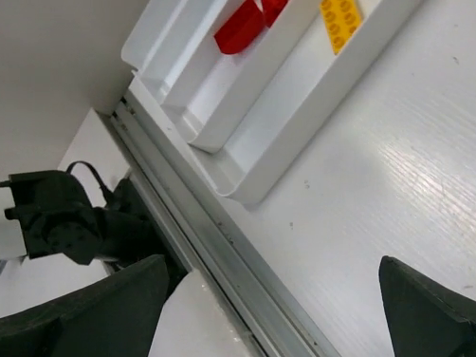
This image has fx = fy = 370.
Input: Is the shallow white plastic tray at (x=308, y=64) left or right of the robot hand?
Output: The shallow white plastic tray at (x=308, y=64) is positioned to the gripper's right.
Input: find the forward offset of the shallow white plastic tray at (x=308, y=64) from the fingertips along the tool axis
Output: The fingertips would draw even with the shallow white plastic tray at (x=308, y=64) after a forward move of 11.0 inches.
Input: Say whether the arm needs to shift left or right to align with the yellow-and-teal plastic brick at (x=341, y=16).
Output: From the hand's current position, the yellow-and-teal plastic brick at (x=341, y=16) is to the right.
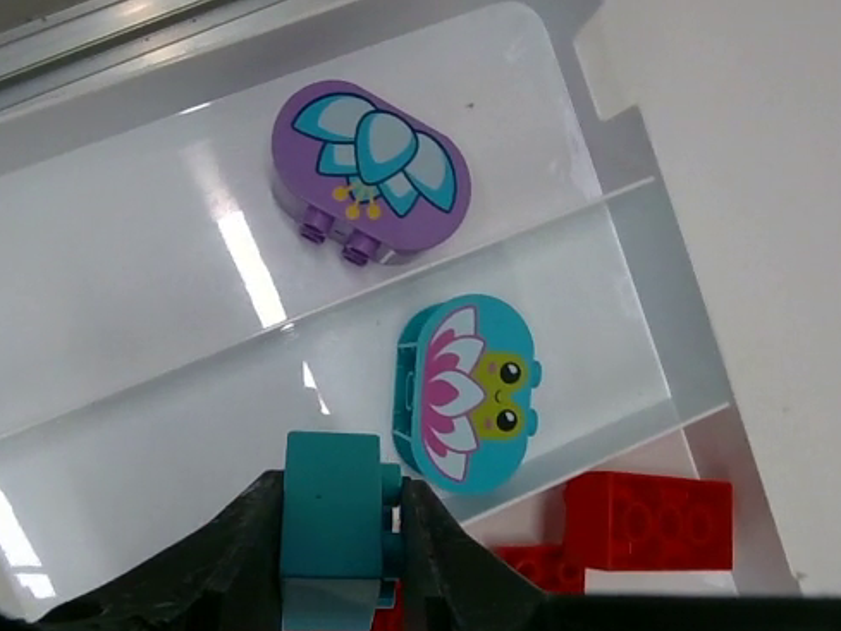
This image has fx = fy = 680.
Input: find the forward offset of the purple lego at (x=372, y=181) from the fingertips along the tool axis
Output: The fingertips would draw even with the purple lego at (x=372, y=181) after a forward move of 3.9 inches.
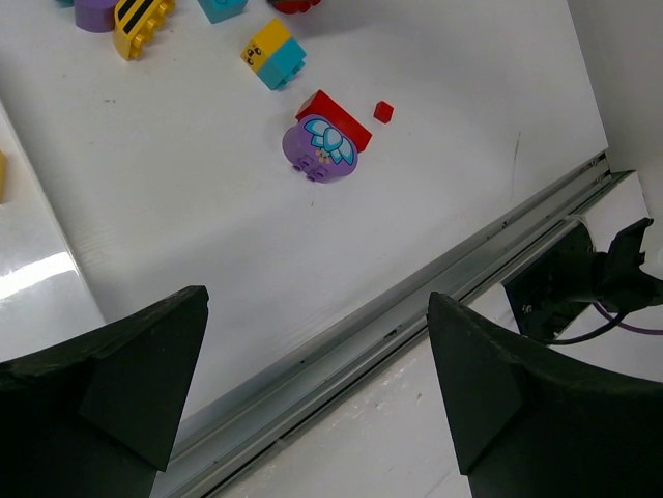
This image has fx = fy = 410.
Input: find the forward offset of the yellow lego at (x=270, y=38) from the fingertips along the tool axis
Output: The fingertips would draw even with the yellow lego at (x=270, y=38) after a forward move of 10.2 inches.
